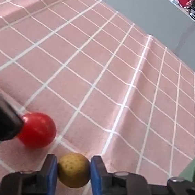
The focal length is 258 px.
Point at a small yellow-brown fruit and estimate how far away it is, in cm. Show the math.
Position in the image: (74, 170)
Opposite edges: (74, 152), (74, 188)
Size in the image = 188 − 152 = 36 px
Real size ≈ 2.1 cm
Depth = focal length × real size / size in the image = 258 × 2.1 / 36 = 15.1 cm
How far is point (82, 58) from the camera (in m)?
0.302
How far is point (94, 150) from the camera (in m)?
0.217
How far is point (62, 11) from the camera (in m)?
0.361
